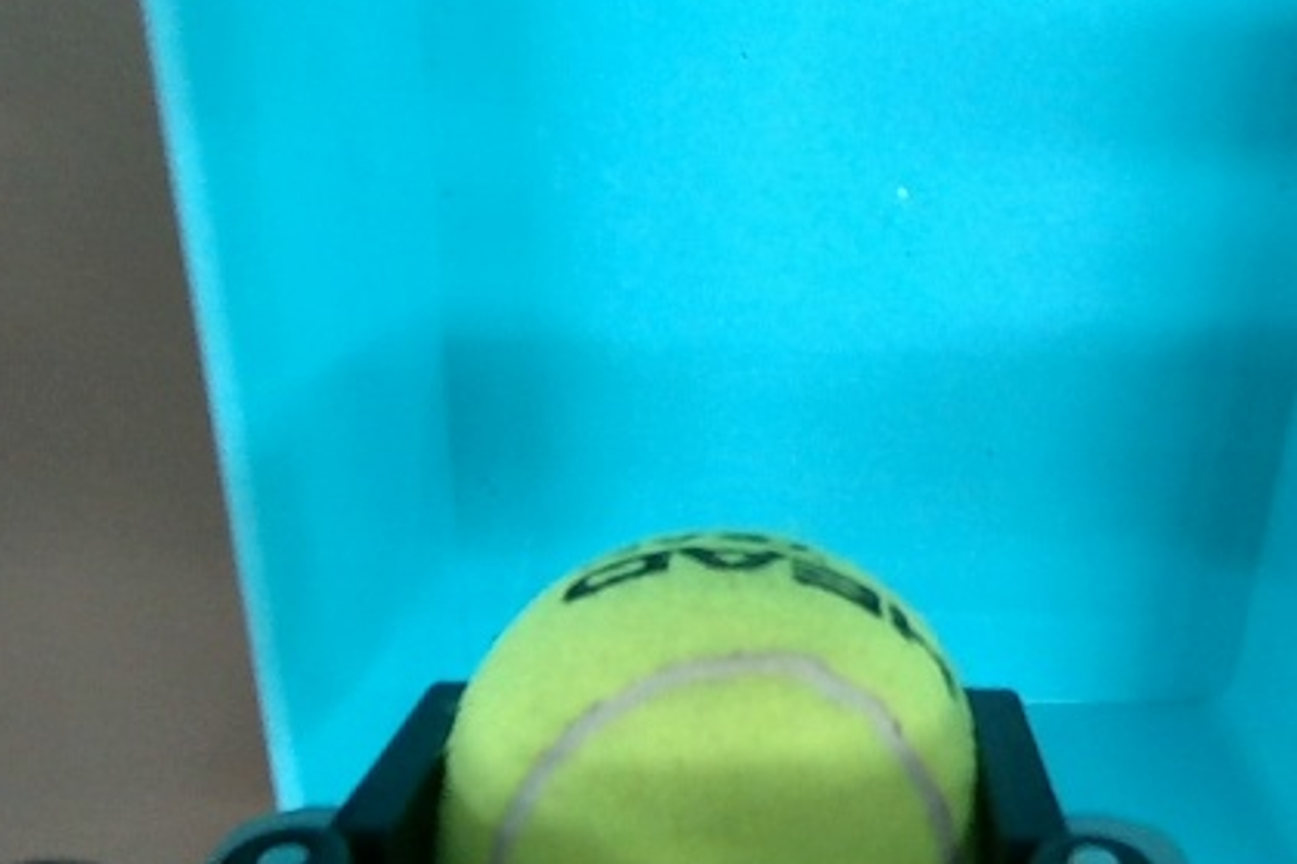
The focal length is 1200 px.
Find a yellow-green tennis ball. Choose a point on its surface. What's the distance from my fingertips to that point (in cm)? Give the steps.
Where the fingertips would meet: at (730, 744), depth: about 16.4 cm
Yellow-green tennis ball: at (701, 828), depth: about 11.8 cm
Ahead = object depth - fingertip depth = 11.8 - 16.4 = -4.6 cm
Right of the fingertips: about 0.0 cm
Down from the fingertips: about -0.8 cm
Distance = sqrt(ahead^2 + right^2 + down^2) = sqrt((-4.6)^2 + 0.0^2 + (-0.8)^2) = 4.7 cm
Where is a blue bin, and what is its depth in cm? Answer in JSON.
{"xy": [1060, 88], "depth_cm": 28.1}
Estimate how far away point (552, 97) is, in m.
0.275
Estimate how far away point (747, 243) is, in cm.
29.1
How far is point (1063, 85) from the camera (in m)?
0.281
